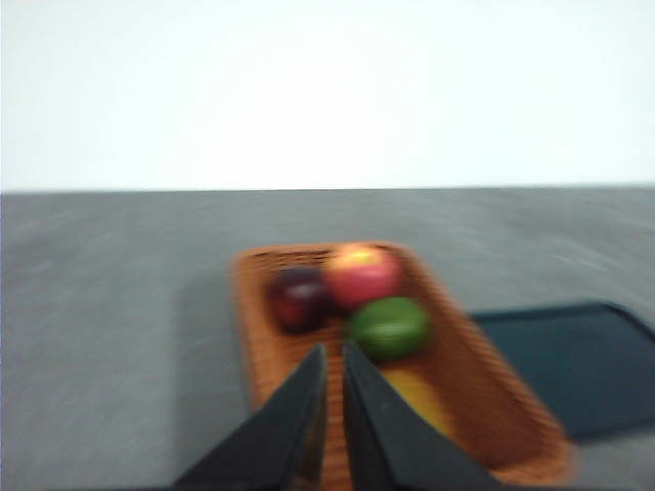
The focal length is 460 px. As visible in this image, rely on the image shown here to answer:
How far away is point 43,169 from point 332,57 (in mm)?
440

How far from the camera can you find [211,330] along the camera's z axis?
45.4 cm

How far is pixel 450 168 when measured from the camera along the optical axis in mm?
845

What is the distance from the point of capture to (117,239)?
58.3cm

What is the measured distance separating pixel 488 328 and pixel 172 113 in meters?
0.511

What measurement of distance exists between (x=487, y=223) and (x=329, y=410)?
48.1 cm

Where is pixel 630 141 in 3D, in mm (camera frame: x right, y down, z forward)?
(590, -209, 932)

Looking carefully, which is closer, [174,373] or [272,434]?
[272,434]

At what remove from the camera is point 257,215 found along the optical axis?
2.245 ft

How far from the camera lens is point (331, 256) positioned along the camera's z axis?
19.53 inches

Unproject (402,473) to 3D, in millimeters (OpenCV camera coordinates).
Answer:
(10, 34, 69)

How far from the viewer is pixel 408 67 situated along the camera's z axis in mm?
724

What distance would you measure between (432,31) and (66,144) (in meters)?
0.555

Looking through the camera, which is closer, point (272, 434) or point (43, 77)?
point (272, 434)

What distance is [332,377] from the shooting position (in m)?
0.406

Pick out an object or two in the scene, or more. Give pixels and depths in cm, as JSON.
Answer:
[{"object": "plate", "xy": [573, 363], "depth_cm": 47.1}]

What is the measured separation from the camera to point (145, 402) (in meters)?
0.373

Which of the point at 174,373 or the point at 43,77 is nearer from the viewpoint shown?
the point at 174,373
